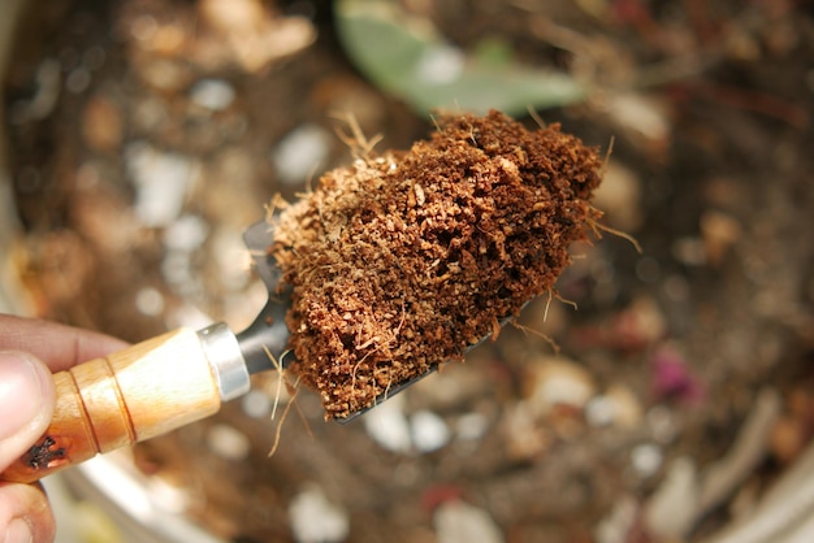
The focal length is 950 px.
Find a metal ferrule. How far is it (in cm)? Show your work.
Position in the image: (225, 360)
Opposite edges: (212, 325), (238, 396)
Span in pixels = √((238 - 212)² + (396 - 325)²) = 76 px
Physical span ≈ 1.6 cm
Distance = focal length × physical span / span in pixels = 950 × 1.6 / 76 = 20.0 cm
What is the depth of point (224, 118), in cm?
32.2
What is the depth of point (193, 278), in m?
0.31
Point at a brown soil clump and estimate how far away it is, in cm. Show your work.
Position in the image: (428, 250)
Opposite edges: (293, 346), (581, 143)
Span in pixels = √((581 - 293)² + (346 - 143)²) = 352 px
Physical span ≈ 7.2 cm
Distance = focal length × physical span / span in pixels = 950 × 7.2 / 352 = 19.4 cm
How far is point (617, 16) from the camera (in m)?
0.34
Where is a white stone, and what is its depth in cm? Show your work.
Position in the image: (157, 182)
Opposite edges: (148, 144), (168, 225)
Span in pixels = √((168 - 148)² + (225 - 144)²) = 83 px
Physical span ≈ 2.8 cm
Distance = focal length × physical span / span in pixels = 950 × 2.8 / 83 = 32.0 cm
